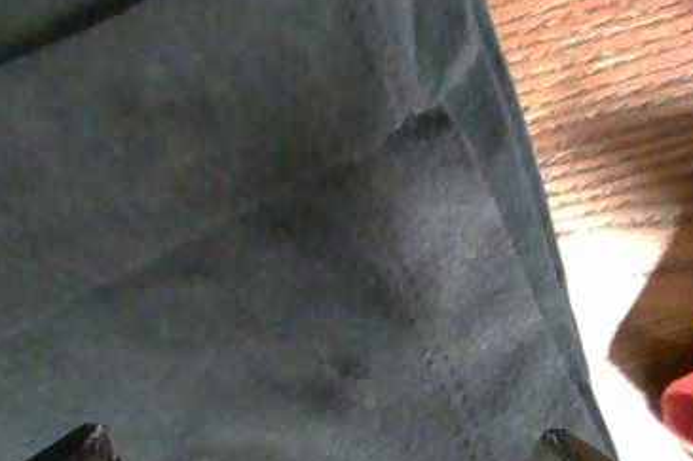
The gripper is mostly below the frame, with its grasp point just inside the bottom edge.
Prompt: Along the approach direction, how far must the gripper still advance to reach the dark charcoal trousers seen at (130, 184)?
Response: 4.8 centimeters.

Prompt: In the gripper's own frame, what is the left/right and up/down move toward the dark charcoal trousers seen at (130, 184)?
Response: 4.0 centimeters left; 2.7 centimeters up.

